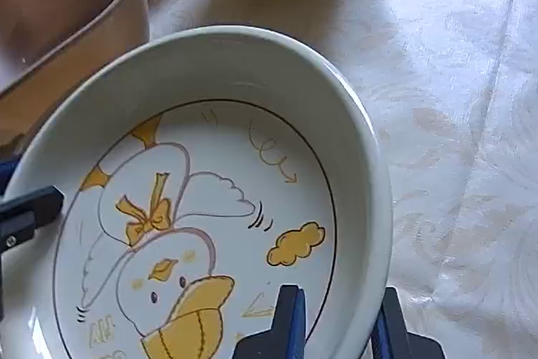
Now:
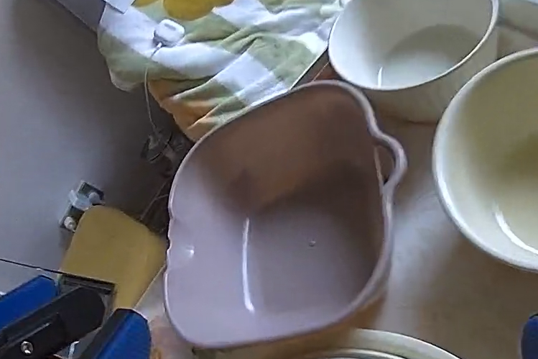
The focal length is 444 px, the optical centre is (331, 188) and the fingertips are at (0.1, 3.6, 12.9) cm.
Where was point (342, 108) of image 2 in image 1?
out of view
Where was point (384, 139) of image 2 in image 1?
out of view
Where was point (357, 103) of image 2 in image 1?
out of view
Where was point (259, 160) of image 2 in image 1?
[36, 4]
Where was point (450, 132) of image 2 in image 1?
out of view
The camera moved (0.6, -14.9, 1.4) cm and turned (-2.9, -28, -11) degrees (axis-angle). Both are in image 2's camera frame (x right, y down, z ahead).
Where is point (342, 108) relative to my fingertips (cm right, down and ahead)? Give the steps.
Same point in image 1: out of view, so can't triangulate
Estimated depth ≈ 24.4 cm
Right of the camera = (x - centre x) * depth / focal length = (342 - 331) * 24.4 / 444 = 0.6 cm
Down from the camera = (y - centre y) * depth / focal length = (108 - 188) * 24.4 / 444 = -4.4 cm
From the fingertips = (right, down, depth) - fingertips = (0.6, -4.4, 24.4) - (0.1, 3.6, 12.9) = (0.5, -8.0, 11.5) cm
Would closing now pinch that exact spot? no
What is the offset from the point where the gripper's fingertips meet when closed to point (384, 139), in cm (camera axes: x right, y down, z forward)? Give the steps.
Same point in image 1: out of view, so can't triangulate
Estimated depth ≈ 21.3 cm
Right of the camera = (x - centre x) * depth / focal length = (384 - 331) * 21.3 / 444 = 2.5 cm
Down from the camera = (y - centre y) * depth / focal length = (139 - 188) * 21.3 / 444 = -2.4 cm
From the fingertips = (right, down, depth) - fingertips = (2.5, -2.4, 21.3) - (0.1, 3.6, 12.9) = (2.4, -6.0, 8.4) cm
Would closing now pinch that exact spot? no
